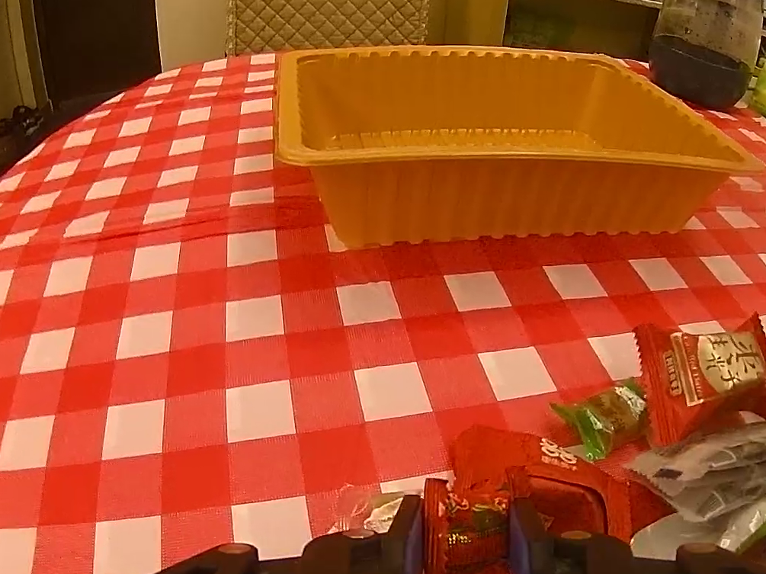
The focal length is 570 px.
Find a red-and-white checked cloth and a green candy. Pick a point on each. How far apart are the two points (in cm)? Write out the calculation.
Red-and-white checked cloth: at (178, 345), depth ≈ 23.3 cm
Green candy: at (601, 414), depth ≈ 21.5 cm
Offset across the image ≈ 18.4 cm
Depth offset = 23.3 − 21.5 = 1.8 cm
Straight-line distance = √(offset across the image² + depth offset²) = √(18.4² + 1.8²) = 18.5 cm
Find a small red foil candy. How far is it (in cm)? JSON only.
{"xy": [473, 525], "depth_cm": 14.0}
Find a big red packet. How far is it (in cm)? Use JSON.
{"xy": [709, 373], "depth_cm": 21.0}
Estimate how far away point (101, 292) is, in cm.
24.9
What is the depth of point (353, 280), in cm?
27.4
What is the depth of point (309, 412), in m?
0.218
